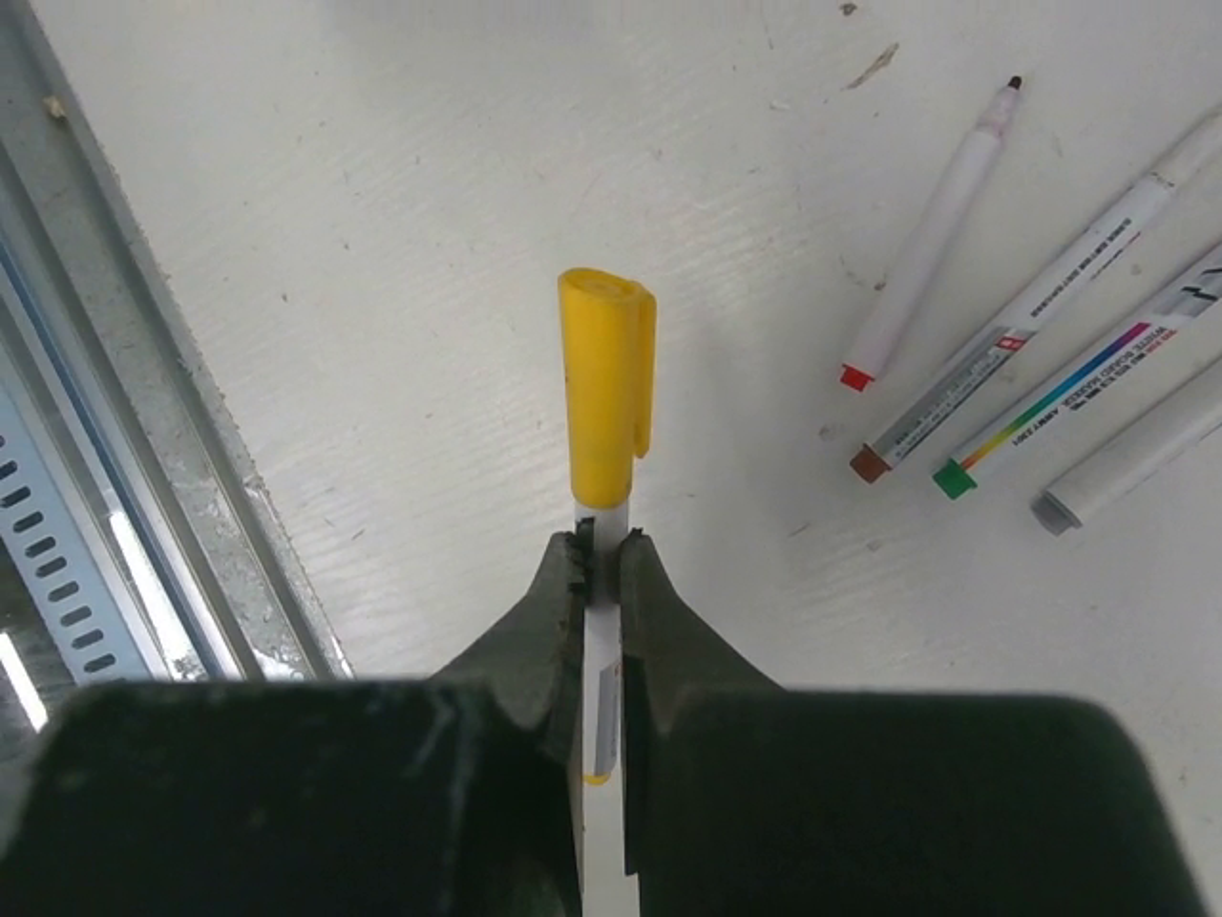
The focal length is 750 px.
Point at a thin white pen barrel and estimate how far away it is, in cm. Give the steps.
Position in the image: (1186, 415)
Endpoints: (1124, 431), (1154, 472)
Span in pixels = sqrt((1154 - 1124)^2 + (472 - 431)^2) = 51 px
True span ≈ 1.3 cm
Distance from the camera = focal length * true span / span in pixels = 750 * 1.3 / 51 = 19.1 cm
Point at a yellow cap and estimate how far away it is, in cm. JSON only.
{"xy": [608, 314], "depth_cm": 10.7}
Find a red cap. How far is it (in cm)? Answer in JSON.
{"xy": [850, 377], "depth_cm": 20.5}
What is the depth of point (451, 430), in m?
0.242
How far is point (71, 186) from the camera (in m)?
0.262
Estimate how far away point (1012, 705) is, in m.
0.034
